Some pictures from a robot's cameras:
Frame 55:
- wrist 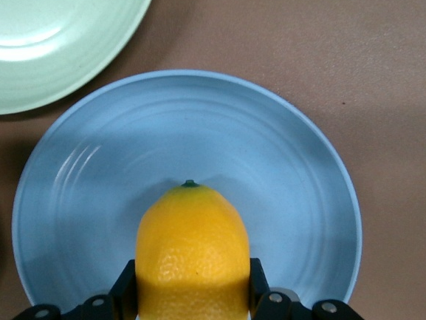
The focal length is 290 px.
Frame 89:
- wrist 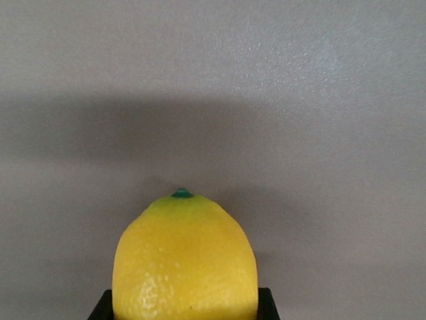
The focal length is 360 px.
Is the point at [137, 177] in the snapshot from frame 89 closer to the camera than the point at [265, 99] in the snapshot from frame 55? no
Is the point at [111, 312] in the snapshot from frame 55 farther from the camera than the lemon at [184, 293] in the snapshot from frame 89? no
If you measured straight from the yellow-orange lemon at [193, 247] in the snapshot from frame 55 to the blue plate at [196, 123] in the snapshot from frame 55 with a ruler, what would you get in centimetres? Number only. 6.8
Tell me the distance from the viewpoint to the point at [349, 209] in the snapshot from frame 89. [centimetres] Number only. 18.4
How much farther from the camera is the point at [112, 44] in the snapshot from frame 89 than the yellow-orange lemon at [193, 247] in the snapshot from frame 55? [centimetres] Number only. 4.6
